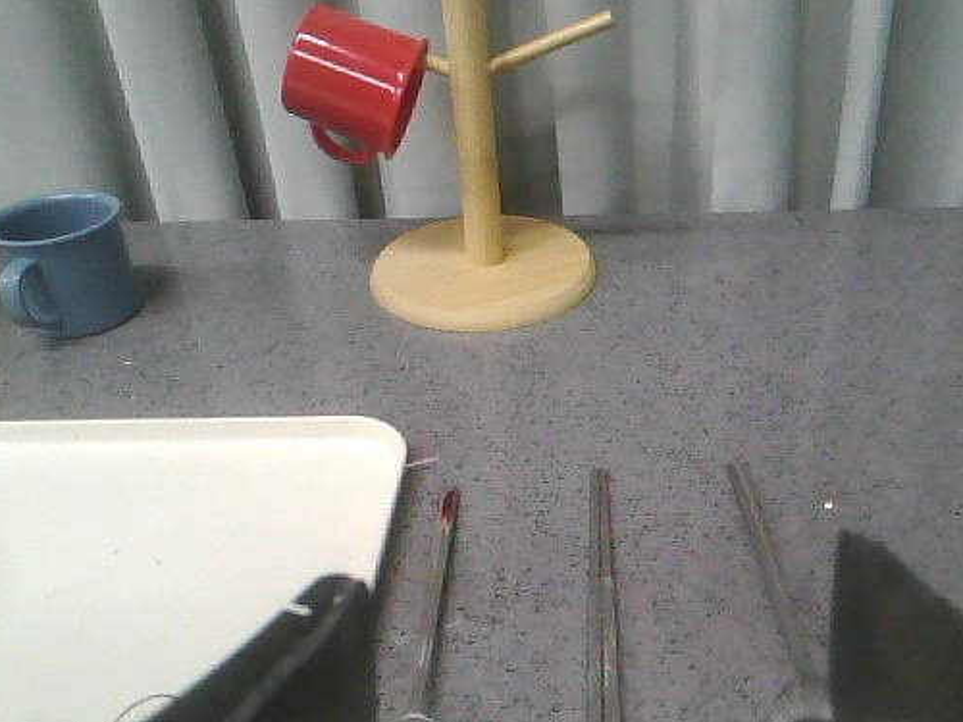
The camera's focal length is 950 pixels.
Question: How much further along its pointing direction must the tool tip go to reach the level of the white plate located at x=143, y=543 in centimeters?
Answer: Roughly 27.4cm.

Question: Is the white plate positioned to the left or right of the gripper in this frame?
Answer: Left.

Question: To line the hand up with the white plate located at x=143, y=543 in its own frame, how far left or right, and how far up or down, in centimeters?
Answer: Left by 20.4cm, then down by 14.9cm.

